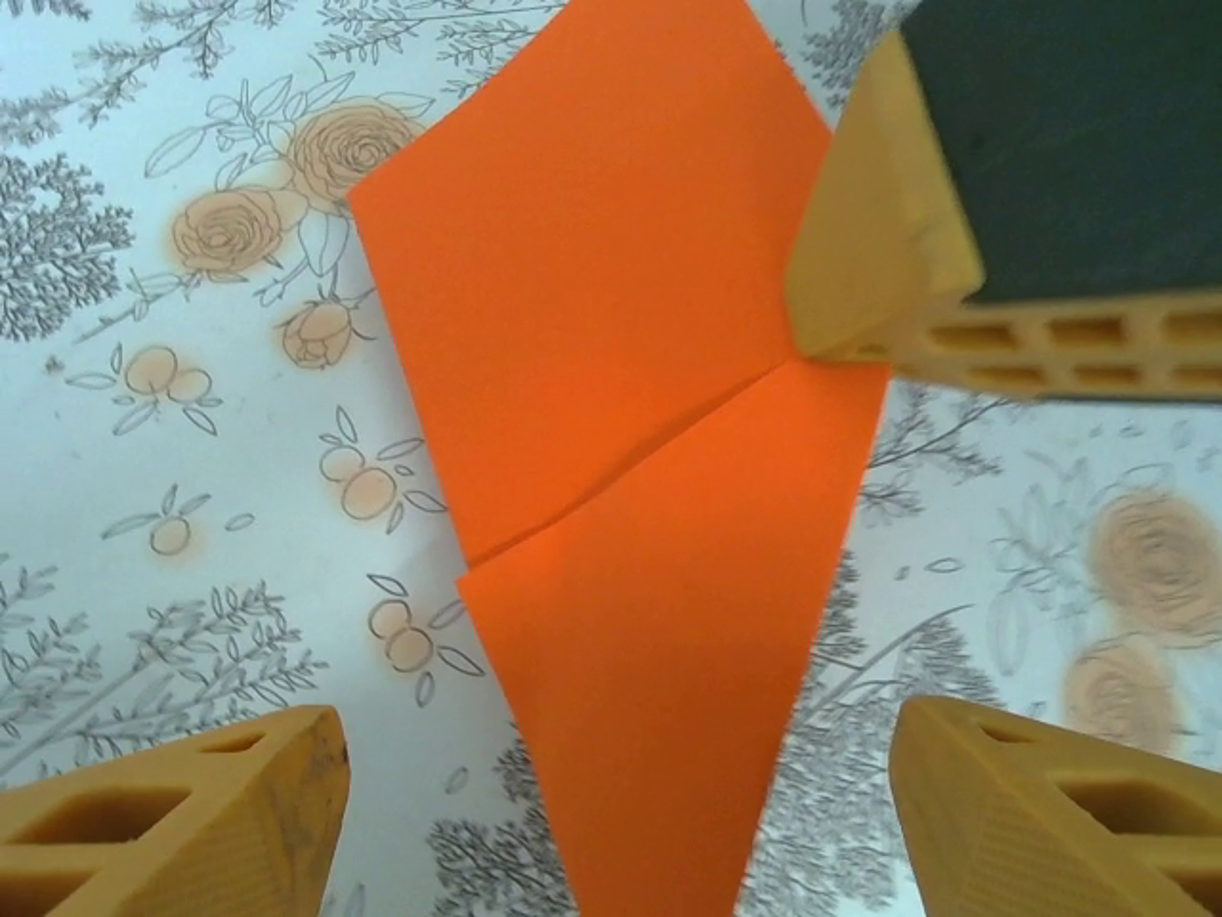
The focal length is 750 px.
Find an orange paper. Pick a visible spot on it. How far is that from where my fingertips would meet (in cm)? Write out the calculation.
Where the fingertips would meet: pixel (618, 739), depth: about 9.3 cm
Orange paper: pixel (579, 239), depth: about 14.8 cm
Forward = object depth - fingertip depth = 14.8 - 9.3 = 5.5 cm
Right of the fingertips: about -0.7 cm
Down from the fingertips: about -7.8 cm
Total distance = sqrt(forward^2 + right^2 + down^2) = sqrt(5.5^2 + (-0.7)^2 + (-7.8)^2) = 9.6 cm
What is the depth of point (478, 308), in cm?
15.7
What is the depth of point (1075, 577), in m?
0.19
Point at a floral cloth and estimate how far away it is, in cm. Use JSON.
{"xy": [226, 545], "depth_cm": 16.5}
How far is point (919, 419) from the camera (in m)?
0.20
